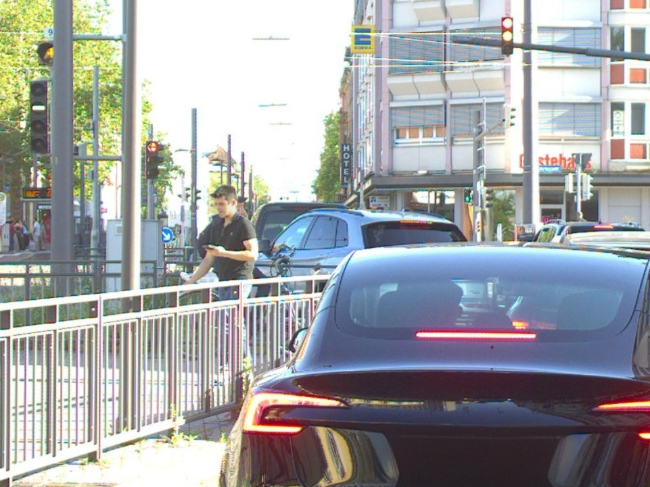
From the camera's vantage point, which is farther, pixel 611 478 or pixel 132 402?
pixel 132 402

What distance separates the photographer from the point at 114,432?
13.0 metres

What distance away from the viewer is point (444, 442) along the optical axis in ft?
24.5

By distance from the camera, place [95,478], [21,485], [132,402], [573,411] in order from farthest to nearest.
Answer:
[132,402]
[95,478]
[21,485]
[573,411]

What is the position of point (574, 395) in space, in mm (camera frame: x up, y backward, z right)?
(-484, -7410, 800)

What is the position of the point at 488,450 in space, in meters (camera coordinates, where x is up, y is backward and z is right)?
(-0.66, -7.43, 0.52)

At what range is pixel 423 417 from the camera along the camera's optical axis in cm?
747

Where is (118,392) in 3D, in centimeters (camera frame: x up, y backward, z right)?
(-82, -1290, -115)

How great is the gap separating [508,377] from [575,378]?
0.21m

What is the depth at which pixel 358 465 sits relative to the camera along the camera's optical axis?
24.3ft

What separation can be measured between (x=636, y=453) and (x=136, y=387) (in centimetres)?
649

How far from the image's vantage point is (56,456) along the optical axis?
12047 millimetres

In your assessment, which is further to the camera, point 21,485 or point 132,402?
point 132,402

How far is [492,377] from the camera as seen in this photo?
743 cm

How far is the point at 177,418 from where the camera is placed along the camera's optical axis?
14076 millimetres

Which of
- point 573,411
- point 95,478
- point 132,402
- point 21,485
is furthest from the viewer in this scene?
point 132,402

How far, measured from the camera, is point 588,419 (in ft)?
24.4

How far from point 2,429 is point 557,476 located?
4500 mm

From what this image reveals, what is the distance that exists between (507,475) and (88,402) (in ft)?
17.6

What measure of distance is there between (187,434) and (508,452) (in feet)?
23.7

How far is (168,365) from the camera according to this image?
13.9 metres

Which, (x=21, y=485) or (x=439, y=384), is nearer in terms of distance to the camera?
(x=439, y=384)

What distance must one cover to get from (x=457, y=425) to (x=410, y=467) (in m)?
0.20
